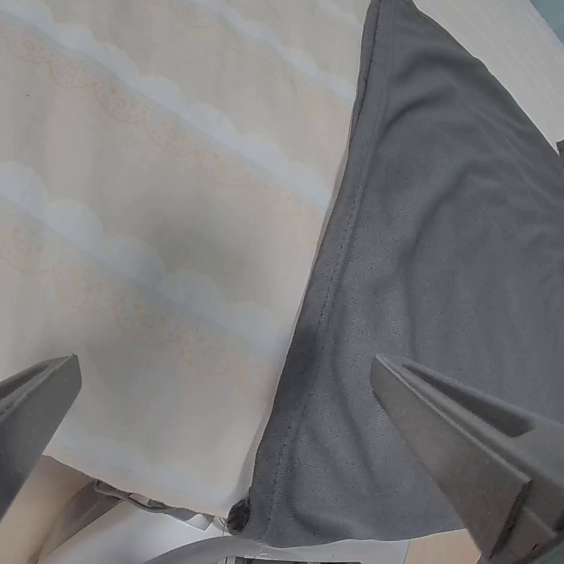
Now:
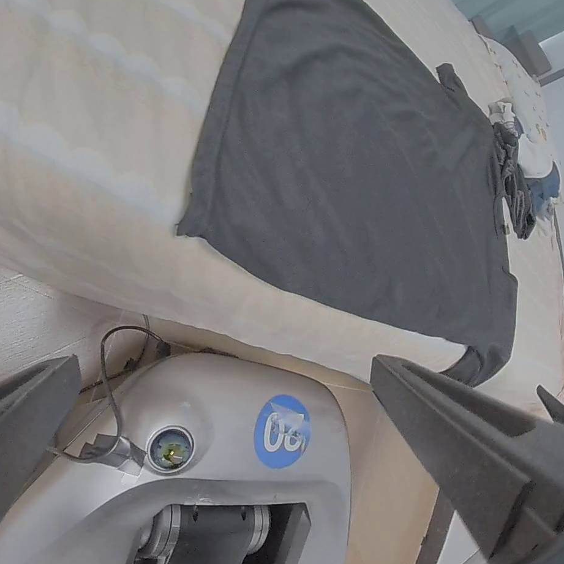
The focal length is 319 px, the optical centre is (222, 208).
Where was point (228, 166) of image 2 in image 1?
[304, 438]
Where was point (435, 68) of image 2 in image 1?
[558, 146]
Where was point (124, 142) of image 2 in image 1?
[160, 425]
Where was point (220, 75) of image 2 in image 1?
[310, 281]
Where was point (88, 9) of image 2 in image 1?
[103, 186]
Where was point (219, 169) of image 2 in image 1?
[292, 444]
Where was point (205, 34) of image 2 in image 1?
[291, 199]
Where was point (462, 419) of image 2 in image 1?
on the gripper
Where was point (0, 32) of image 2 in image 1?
out of view
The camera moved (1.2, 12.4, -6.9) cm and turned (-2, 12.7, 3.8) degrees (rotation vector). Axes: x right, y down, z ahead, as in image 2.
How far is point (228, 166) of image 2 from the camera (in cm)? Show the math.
Match in image 1: (304, 438)
Lens distortion: too large to triangulate
Depth by eye ≈ 20.1 cm
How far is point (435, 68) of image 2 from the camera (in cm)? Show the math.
Match in image 1: (558, 146)
Lens distortion: too large to triangulate
Depth by eye ≈ 51.5 cm
